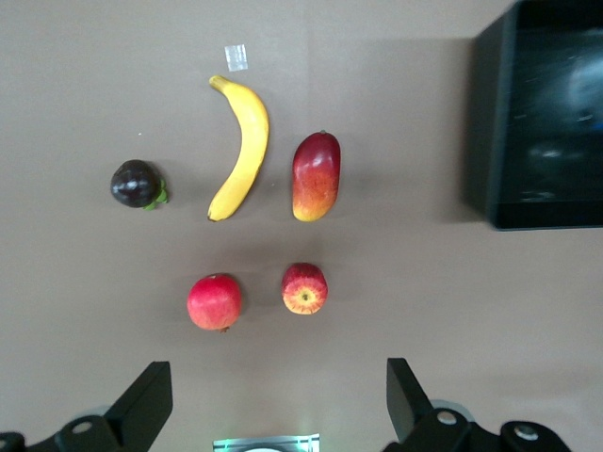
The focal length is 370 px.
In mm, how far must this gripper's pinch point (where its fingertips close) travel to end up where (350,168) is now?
394

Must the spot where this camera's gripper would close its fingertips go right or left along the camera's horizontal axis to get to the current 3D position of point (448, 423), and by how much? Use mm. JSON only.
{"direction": "right", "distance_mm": 51}

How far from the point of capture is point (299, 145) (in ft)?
1.58

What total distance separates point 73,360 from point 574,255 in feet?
2.73

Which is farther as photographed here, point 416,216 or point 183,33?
point 416,216

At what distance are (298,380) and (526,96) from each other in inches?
22.25

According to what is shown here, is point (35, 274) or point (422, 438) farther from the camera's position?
point (35, 274)

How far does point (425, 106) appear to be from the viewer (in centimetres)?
49.8

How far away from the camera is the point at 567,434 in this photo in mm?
716

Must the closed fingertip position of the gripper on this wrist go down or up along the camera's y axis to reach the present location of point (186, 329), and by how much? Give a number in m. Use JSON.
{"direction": "down", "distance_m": 0.098}

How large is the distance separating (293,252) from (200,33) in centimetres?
32.0

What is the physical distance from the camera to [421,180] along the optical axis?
1.744 feet

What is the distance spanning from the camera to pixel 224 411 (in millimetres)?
648

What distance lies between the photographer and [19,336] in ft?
1.88

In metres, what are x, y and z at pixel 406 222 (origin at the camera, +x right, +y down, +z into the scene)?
(0.154, -0.011, 0.551)

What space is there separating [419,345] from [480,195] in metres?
0.28

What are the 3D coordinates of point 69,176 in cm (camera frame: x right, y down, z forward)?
(-32.3, -7.4, 49.8)

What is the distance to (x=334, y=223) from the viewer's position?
0.55 meters

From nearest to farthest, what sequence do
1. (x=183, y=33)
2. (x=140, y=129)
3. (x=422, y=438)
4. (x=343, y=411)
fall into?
(x=422, y=438), (x=183, y=33), (x=140, y=129), (x=343, y=411)

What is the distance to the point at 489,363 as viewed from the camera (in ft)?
2.13

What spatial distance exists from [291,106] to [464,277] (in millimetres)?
379

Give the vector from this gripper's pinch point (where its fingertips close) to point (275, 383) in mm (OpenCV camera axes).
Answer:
(-40, 205, 469)

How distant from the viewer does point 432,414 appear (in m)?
0.11

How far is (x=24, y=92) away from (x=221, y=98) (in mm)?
247

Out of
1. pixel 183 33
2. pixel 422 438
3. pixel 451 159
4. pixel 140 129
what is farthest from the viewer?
pixel 451 159

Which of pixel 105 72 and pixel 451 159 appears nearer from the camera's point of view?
pixel 105 72

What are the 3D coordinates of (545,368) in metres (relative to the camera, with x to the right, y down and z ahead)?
(0.438, 0.253, 0.659)
